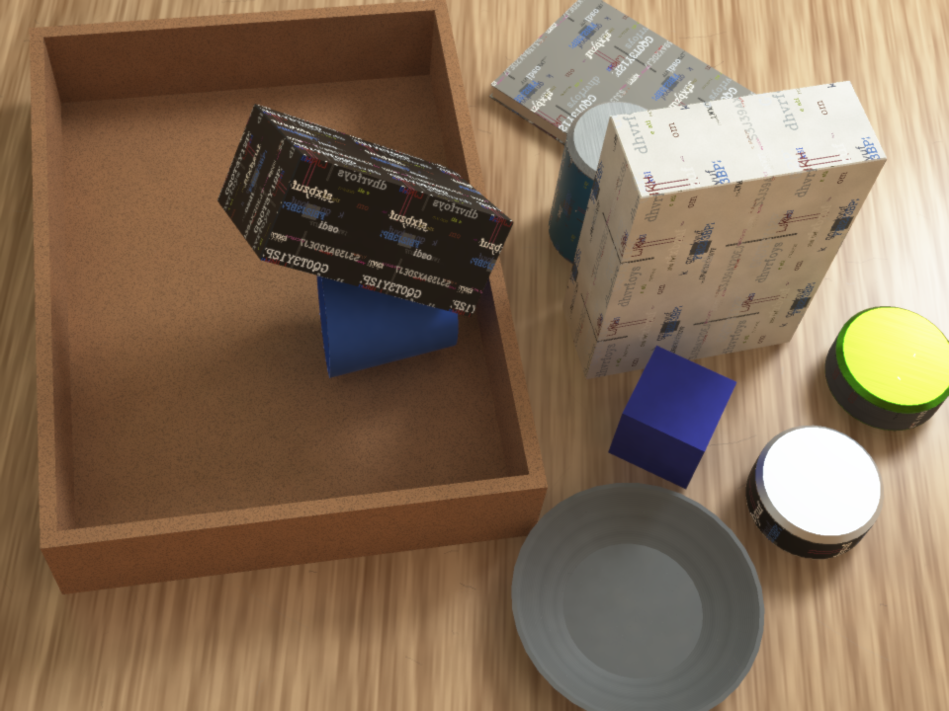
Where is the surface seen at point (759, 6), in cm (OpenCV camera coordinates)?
(23.6, -29.0, 118.7)

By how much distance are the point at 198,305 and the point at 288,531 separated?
211 mm

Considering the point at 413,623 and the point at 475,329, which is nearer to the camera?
the point at 413,623

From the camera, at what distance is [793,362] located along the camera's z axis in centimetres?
101.7

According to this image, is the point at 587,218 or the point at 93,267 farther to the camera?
the point at 93,267

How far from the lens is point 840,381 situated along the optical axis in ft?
3.229

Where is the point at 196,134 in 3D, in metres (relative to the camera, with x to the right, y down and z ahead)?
(-0.208, -0.165, 1.072)

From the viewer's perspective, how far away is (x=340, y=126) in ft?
3.564

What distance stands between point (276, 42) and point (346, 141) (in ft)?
0.652

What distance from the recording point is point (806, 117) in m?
0.851

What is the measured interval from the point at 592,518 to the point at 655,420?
77 mm

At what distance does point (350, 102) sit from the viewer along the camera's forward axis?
1.099 meters

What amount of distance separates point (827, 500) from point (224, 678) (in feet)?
1.305

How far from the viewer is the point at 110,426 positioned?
3.107ft

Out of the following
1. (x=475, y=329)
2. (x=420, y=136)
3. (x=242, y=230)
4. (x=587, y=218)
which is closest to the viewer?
(x=242, y=230)

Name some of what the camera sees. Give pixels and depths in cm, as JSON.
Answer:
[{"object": "block", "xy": [671, 417], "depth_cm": 92.1}, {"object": "plate", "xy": [638, 600], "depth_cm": 91.4}]

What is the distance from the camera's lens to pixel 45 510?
838 millimetres

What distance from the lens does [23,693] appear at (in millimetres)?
858
